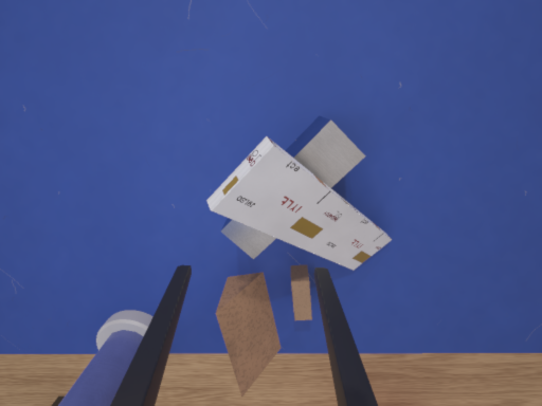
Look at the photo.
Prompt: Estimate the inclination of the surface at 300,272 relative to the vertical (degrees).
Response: Approximately 0 deg.

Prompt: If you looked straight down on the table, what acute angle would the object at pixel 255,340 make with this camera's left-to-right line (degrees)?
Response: Approximately 79 deg.

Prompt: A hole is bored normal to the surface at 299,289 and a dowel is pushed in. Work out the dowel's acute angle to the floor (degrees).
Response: Approximately 90 deg.

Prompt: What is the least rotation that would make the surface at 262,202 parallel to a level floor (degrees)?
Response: Approximately 36 deg.

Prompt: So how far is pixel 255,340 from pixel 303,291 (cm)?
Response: Approximately 9.2 centimeters.

